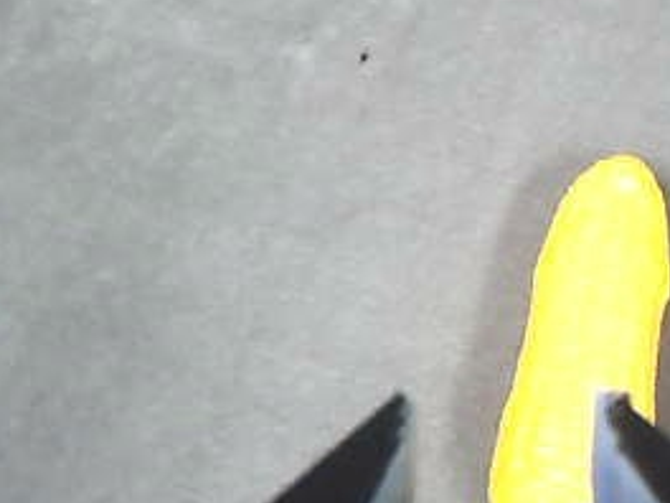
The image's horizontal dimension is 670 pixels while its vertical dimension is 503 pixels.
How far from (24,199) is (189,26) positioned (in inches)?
3.46

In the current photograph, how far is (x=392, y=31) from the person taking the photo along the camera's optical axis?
1.407 ft

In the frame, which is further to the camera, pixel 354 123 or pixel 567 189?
pixel 354 123

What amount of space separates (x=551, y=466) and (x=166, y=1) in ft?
0.799

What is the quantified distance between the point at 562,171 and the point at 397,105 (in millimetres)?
66

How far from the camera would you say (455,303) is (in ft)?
1.230

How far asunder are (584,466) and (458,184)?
0.125 meters

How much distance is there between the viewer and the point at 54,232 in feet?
1.348

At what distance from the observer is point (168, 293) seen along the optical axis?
39.4cm

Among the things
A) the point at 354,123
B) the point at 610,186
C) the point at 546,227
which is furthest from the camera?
the point at 354,123

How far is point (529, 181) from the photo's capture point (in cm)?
39.1

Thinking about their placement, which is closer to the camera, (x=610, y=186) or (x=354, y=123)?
(x=610, y=186)

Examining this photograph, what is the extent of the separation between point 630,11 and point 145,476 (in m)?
0.235

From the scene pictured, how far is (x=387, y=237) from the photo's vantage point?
0.390 metres

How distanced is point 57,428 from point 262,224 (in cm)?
9.0

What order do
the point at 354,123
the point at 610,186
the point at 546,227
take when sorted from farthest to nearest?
the point at 354,123 > the point at 546,227 > the point at 610,186

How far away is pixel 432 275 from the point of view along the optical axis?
381 mm

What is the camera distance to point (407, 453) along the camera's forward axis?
0.385 feet

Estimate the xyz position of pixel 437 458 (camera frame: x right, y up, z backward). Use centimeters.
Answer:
(3.1, -6.3, -35.3)

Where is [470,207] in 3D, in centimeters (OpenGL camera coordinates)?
(4.6, 1.5, -39.0)

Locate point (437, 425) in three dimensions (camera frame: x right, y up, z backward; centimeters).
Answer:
(3.2, -5.4, -35.8)

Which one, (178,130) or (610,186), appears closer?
(610,186)

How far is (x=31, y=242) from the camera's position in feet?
1.347
